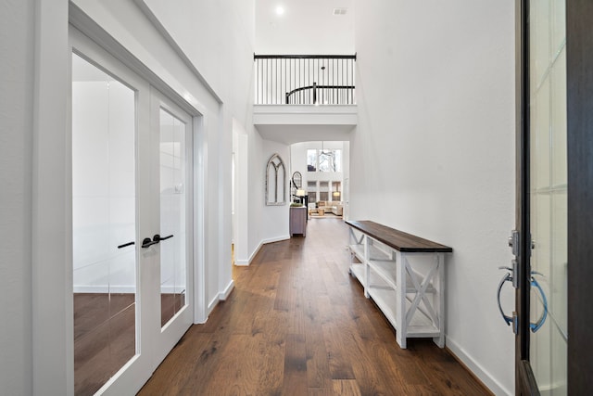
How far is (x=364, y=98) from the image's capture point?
4340 millimetres

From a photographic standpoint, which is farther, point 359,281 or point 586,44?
point 359,281

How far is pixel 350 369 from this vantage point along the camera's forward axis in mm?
1727

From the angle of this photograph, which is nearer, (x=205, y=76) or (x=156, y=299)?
(x=156, y=299)

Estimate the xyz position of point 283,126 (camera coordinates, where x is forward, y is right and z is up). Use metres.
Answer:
(5.08, -0.25, 1.44)

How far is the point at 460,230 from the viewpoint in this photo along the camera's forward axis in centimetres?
181

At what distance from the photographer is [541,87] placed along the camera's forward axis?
805 mm

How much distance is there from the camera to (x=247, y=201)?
4488mm

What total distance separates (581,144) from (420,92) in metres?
2.19

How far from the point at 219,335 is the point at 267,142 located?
182 inches

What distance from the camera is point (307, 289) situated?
3.18 metres

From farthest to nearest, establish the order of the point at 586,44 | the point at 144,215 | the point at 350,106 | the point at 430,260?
the point at 350,106, the point at 430,260, the point at 144,215, the point at 586,44

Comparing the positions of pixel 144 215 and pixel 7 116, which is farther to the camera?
pixel 144 215

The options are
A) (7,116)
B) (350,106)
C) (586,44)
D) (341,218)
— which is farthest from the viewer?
(341,218)

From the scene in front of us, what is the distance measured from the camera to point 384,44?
3.35m

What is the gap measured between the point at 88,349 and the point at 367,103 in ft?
14.2

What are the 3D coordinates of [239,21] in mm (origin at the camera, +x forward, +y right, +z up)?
(3623, -820, 2534)

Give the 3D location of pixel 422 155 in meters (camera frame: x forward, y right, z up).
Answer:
(2.34, 1.18, 0.40)

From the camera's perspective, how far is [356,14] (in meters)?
5.07

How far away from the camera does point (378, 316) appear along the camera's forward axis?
2488 millimetres

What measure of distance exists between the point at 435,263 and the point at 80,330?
2.26 m

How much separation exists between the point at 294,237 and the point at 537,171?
643 centimetres

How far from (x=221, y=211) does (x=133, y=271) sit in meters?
1.38
